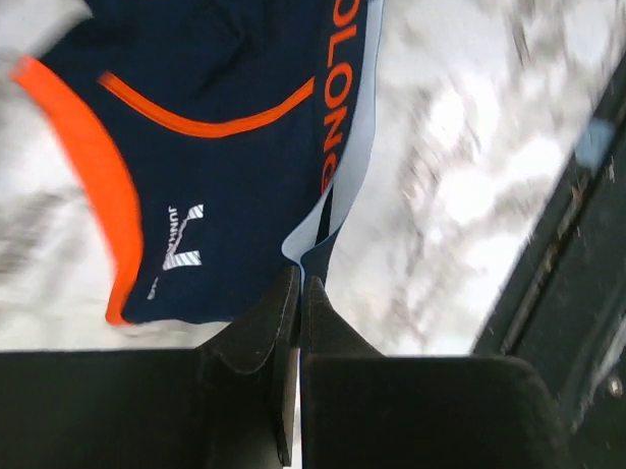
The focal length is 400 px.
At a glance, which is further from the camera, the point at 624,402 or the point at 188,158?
the point at 624,402

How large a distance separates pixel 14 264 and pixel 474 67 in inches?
13.19

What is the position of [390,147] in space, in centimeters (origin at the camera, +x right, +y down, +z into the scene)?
(5.3, -6.0, 27.3)

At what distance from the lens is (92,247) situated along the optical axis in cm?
26.0

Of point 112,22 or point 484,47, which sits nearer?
point 112,22

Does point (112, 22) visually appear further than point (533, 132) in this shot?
No

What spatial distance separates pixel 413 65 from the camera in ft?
0.896

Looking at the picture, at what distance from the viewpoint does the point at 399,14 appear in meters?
0.272

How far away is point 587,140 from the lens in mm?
283

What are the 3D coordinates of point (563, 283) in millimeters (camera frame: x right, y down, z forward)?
(182, 36, 284)

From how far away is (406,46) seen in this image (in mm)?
273

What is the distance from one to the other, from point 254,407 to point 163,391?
0.022m

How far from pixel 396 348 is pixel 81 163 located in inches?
9.52

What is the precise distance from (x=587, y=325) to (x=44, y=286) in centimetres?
37.6

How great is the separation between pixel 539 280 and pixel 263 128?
22.3 cm

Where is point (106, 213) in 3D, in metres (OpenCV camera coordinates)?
(-0.133, -0.014, 0.258)

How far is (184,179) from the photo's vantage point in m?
0.258

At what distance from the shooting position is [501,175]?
0.913ft

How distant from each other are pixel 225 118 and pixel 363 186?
0.101 m

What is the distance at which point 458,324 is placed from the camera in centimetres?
27.7

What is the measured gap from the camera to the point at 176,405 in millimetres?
35
